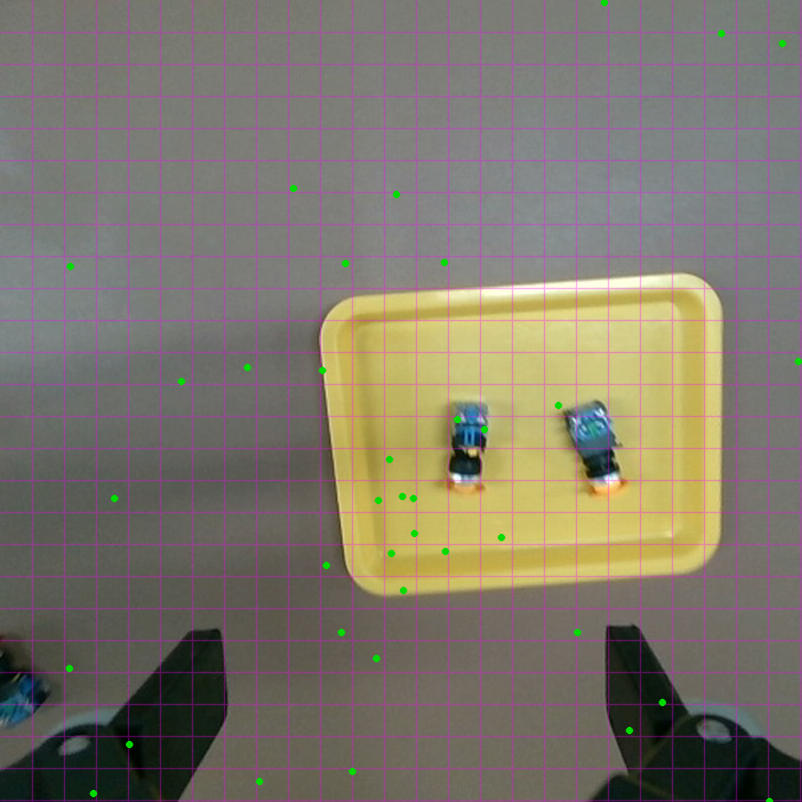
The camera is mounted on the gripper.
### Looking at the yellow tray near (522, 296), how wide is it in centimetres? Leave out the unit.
33.4

